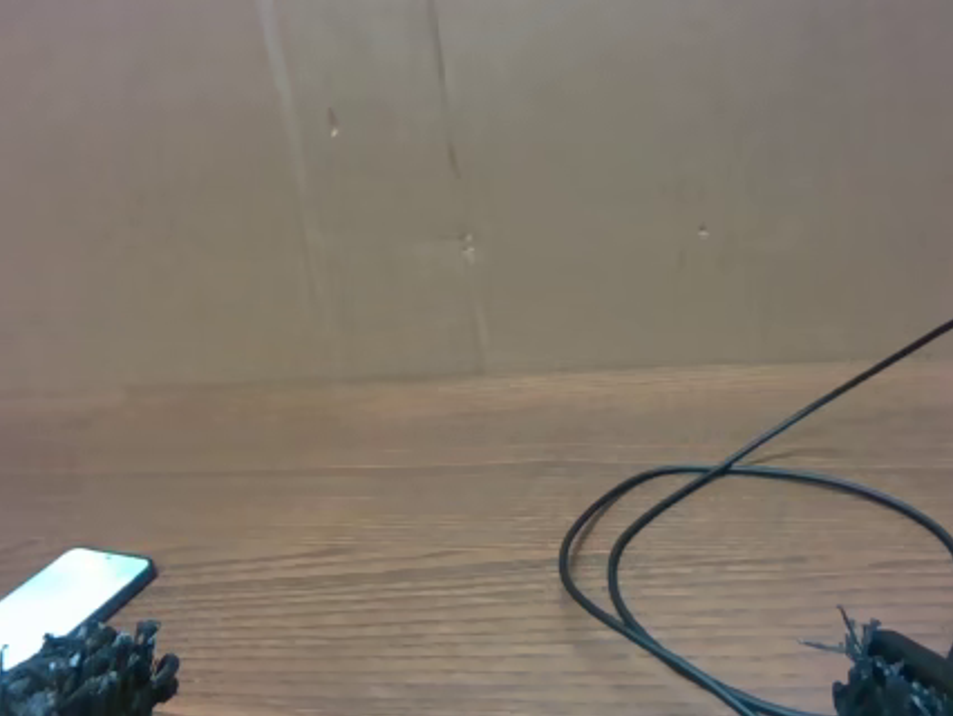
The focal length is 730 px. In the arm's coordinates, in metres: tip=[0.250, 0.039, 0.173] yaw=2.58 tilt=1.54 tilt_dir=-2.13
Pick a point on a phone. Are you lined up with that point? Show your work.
Phone: pixel (90, 582)
Where the gripper would land if it went straight down: below the image
Error right in the image ≈ -0.268 m
Error up in the image ≈ 0.261 m
Image right, in the arm's axes = (cos(yaw), sin(yaw)) = (cos(2.58), sin(2.58)) = (-0.846, 0.533)
Image up, in the arm's axes = (-sin(yaw), cos(yaw)) = (-0.533, -0.846)
Move = error right × image right + error up × image up = -0.268 × (-0.846, 0.533) + 0.261 × (-0.533, -0.846) = (0.088, -0.364) m
New position = tip + move = (0.250, 0.039) + (0.088, -0.364) = (0.338, -0.325) m
Length of the move = √(0.088² + (-0.364)²) = 0.374 m
Lined up (within 0.02 m)? 0.374 ≥ 0.02, so no
